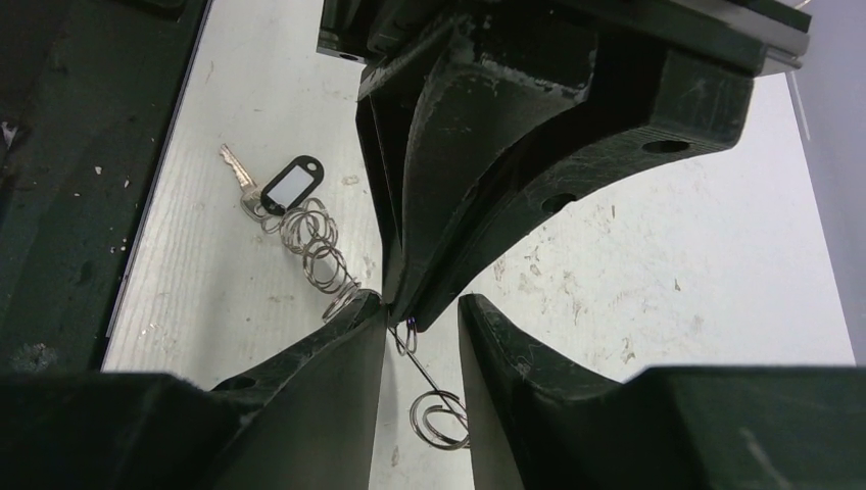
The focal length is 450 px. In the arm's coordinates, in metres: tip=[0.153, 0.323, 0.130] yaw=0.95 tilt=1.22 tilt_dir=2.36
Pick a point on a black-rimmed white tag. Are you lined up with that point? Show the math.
Black-rimmed white tag: pixel (296, 181)
Spot straight below the gripper: (420, 298)
Gap right in the picture ≈ -0.031 m
Gap up in the picture ≈ 0.096 m
Picture right, in the arm's axes = (cos(yaw), sin(yaw)) = (cos(0.95), sin(0.95)) = (0.582, 0.813)
Picture up, in the arm's axes = (-sin(yaw), cos(yaw)) = (-0.813, 0.582)
Move = gap right · picture right + gap up · picture up = -0.031 · (0.582, 0.813) + 0.096 · (-0.813, 0.582) = (-0.096, 0.031) m
New position = tip + move = (0.153, 0.323) + (-0.096, 0.031) = (0.057, 0.354) m
Length of the move = √((-0.096)² + 0.031²) = 0.101 m
Lined up (within 0.02 m)? 0.101 ≥ 0.02, so no
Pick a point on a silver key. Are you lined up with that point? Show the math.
Silver key: pixel (250, 199)
Spot straight below the gripper: (420, 298)
Gap right in the picture ≈ -0.056 m
Gap up in the picture ≈ 0.079 m
Picture right, in the arm's axes = (cos(yaw), sin(yaw)) = (cos(0.95), sin(0.95)) = (0.582, 0.813)
Picture up, in the arm's axes = (-sin(yaw), cos(yaw)) = (-0.813, 0.582)
Move = gap right · picture right + gap up · picture up = -0.056 · (0.582, 0.813) + 0.079 · (-0.813, 0.582) = (-0.097, 0.000) m
New position = tip + move = (0.153, 0.323) + (-0.097, 0.000) = (0.056, 0.323) m
Length of the move = √((-0.097)² + 0.000²) = 0.097 m
Lined up (within 0.02 m)? 0.097 ≥ 0.02, so no
